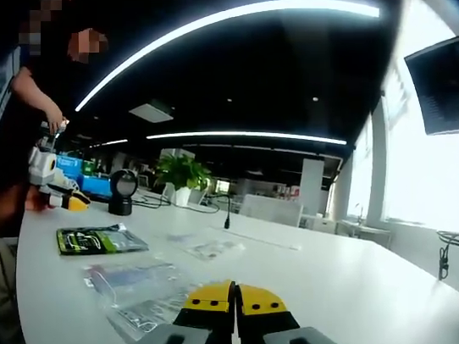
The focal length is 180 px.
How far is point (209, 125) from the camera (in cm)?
432.9
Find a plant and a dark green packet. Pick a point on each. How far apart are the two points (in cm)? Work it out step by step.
Plant: at (182, 171), depth: about 97.8 cm
Dark green packet: at (112, 239), depth: about 23.2 cm
Difference in the image plane: about 24.8 cm
Depth difference = 97.8 - 23.2 = 74.6 cm
Total distance = sqrt(difference in the image plane^2 + depth difference^2) = sqrt(24.8^2 + 74.6^2) = 78.6 cm
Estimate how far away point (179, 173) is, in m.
0.978
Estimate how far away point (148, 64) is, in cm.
211.3
